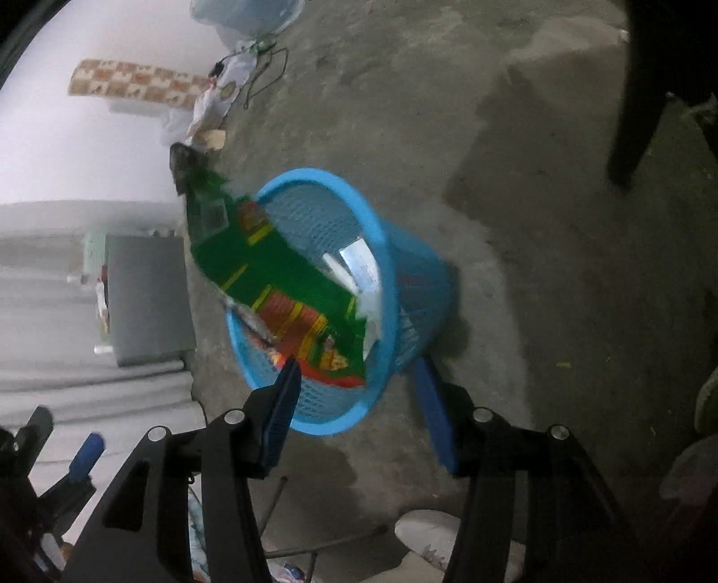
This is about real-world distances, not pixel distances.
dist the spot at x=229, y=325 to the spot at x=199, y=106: 107.0 centimeters.
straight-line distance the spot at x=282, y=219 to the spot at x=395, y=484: 49.7 centimeters.
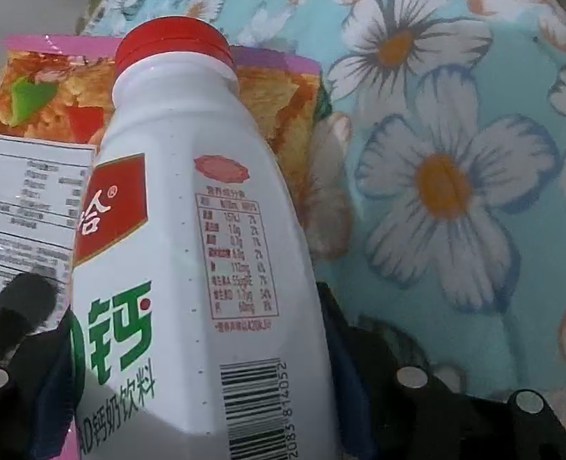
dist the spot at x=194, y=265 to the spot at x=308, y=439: 4.1 centimeters.
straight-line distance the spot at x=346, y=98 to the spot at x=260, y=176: 7.4 centimeters.
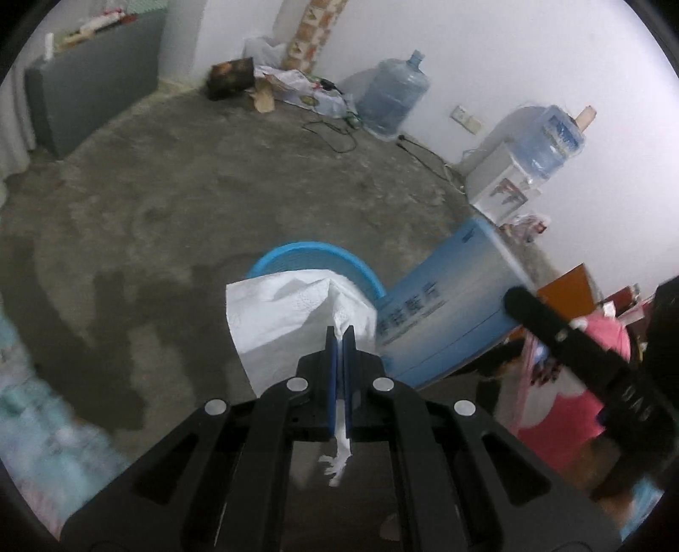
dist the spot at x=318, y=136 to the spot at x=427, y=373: 101.9 centimeters.
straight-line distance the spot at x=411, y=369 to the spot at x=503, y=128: 148.5 centimeters.
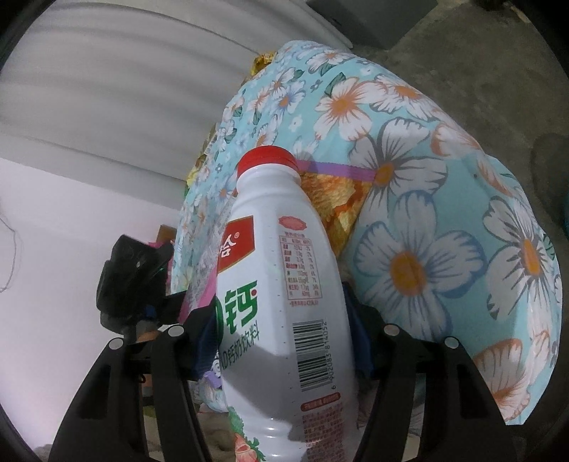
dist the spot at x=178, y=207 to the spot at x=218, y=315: 130.6 centimeters.
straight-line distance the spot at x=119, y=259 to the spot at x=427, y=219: 22.7 centimeters.
